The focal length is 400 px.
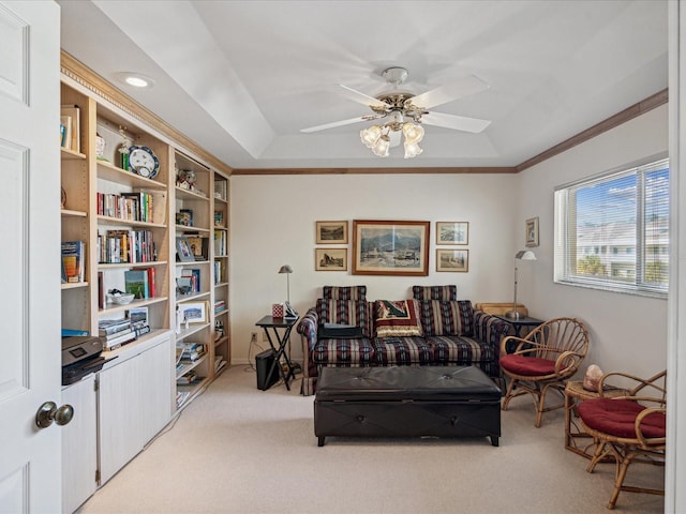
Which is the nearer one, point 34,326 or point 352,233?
point 34,326

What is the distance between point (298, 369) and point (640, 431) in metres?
3.40

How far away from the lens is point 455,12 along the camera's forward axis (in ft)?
7.11

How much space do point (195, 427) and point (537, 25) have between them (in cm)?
373

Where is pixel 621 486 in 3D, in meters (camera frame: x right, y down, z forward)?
(1.56, 1.29, 2.22)

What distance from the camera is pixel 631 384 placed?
296 centimetres

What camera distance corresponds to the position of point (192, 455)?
2814 mm

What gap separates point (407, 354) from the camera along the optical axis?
3982mm

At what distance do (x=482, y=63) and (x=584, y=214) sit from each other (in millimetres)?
1861

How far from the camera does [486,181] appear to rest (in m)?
5.00

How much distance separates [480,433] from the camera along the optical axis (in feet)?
9.57

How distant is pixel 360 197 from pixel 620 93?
2.90 meters

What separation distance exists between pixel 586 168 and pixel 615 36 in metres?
1.44

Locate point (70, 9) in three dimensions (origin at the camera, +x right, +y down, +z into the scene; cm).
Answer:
(-117, -106, 170)

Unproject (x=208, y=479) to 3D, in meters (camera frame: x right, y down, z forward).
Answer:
(-0.86, 1.42, 2.52)

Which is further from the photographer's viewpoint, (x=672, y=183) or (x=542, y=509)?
(x=542, y=509)

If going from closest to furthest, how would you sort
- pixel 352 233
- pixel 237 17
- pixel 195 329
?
pixel 237 17 → pixel 195 329 → pixel 352 233

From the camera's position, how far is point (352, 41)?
8.07 feet

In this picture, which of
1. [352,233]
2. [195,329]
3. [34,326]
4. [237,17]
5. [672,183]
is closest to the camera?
[672,183]

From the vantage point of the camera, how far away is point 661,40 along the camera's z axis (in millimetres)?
2098

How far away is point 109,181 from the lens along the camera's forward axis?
3002mm

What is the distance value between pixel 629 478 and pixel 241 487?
2.42 m

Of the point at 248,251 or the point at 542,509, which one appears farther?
the point at 248,251
